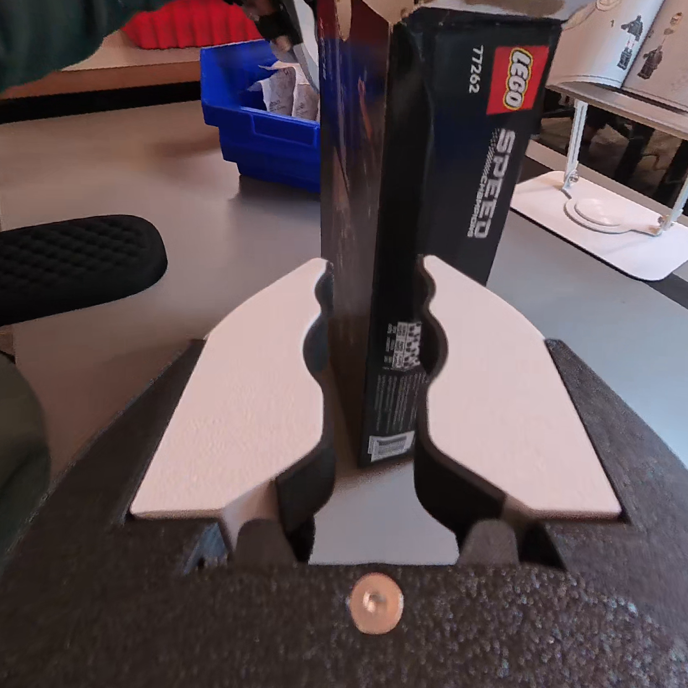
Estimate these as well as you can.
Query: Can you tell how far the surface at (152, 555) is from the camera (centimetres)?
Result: about 6.4 centimetres
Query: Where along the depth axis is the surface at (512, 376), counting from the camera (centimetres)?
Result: about 8.4 centimetres
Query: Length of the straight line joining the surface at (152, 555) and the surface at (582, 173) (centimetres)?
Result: about 74.8 centimetres
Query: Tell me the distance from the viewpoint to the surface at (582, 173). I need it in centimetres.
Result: about 63.0 centimetres
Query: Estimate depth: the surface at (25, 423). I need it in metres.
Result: about 0.308 metres
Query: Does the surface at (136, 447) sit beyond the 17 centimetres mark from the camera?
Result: no
